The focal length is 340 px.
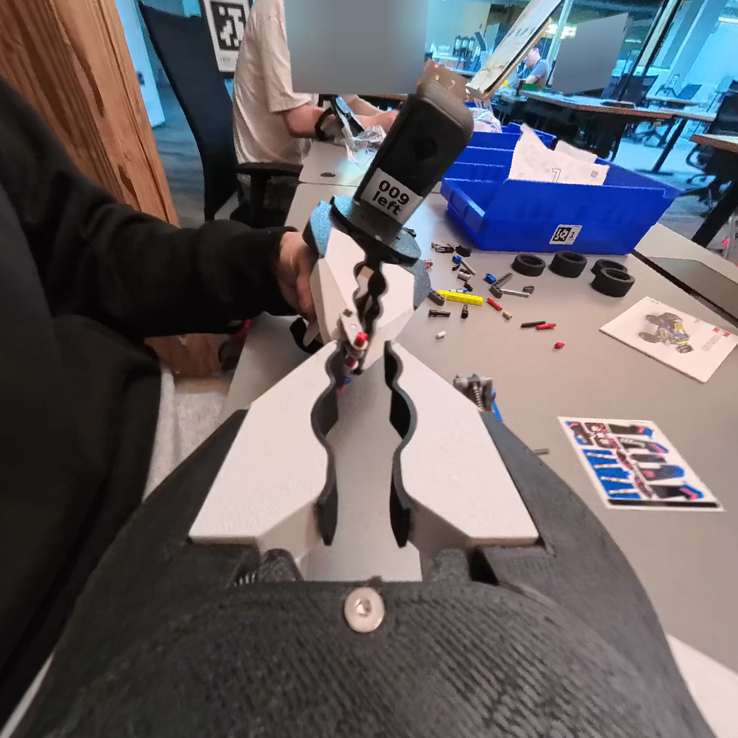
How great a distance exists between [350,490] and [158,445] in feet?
0.573

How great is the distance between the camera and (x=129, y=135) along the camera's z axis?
664 mm

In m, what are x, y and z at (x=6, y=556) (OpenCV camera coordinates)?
(-0.184, 0.095, 0.167)

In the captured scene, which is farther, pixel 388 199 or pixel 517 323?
pixel 517 323

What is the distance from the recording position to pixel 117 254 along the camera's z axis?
1.063ft

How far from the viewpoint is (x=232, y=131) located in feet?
4.470

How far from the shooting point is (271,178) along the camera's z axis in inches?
47.24

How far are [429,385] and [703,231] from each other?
2785 millimetres

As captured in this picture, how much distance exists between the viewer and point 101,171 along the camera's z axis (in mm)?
639

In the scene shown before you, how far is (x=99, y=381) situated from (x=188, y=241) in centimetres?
15.1

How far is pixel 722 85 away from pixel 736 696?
697.3cm

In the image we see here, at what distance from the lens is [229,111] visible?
1364 millimetres

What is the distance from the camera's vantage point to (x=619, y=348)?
36.9 cm

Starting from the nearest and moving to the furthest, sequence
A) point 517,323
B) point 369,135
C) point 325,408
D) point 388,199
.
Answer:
point 325,408, point 388,199, point 517,323, point 369,135

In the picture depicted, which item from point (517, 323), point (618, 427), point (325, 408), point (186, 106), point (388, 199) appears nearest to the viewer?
point (325, 408)

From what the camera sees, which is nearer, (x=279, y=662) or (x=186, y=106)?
(x=279, y=662)

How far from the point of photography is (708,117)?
3.583m

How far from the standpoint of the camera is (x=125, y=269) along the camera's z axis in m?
0.325

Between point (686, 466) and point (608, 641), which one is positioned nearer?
point (608, 641)

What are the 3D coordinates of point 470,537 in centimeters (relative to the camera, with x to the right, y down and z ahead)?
(1.9, 3.2, 6.3)

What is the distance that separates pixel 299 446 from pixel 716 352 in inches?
19.49

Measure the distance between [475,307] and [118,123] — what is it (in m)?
0.742

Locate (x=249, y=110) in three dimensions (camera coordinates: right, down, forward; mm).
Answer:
(-409, -882, 1164)
